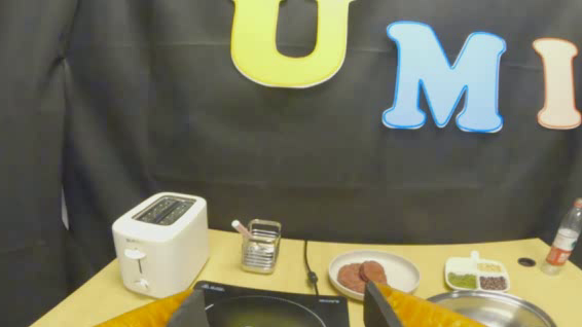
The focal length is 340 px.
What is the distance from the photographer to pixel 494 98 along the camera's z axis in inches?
30.45

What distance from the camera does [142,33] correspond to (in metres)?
0.790

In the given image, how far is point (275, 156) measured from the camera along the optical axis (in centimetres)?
85.7

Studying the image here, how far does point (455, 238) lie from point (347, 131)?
19.68 inches

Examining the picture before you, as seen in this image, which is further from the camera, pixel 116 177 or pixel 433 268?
pixel 116 177

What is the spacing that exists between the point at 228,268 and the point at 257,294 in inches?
7.14

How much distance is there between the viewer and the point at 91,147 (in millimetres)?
834

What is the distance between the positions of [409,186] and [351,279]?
0.339 metres

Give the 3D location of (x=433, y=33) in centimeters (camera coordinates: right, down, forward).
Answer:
(38.0, -37.9, 74.5)

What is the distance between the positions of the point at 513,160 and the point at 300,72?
68.8 centimetres

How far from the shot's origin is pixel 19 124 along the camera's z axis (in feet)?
2.057

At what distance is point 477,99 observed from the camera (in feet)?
2.557

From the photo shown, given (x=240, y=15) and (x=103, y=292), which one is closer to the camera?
(x=103, y=292)

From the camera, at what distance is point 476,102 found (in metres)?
0.782

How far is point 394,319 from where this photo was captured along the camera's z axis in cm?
11.8

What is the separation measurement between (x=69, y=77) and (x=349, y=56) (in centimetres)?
80.9

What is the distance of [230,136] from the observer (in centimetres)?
85.0

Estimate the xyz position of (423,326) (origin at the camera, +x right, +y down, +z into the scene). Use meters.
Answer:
(0.053, 0.077, 0.111)

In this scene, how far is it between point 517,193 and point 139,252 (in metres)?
1.012

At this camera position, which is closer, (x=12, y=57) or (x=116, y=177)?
(x=12, y=57)

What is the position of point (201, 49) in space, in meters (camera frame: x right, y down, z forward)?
(-0.240, -0.337, 0.797)
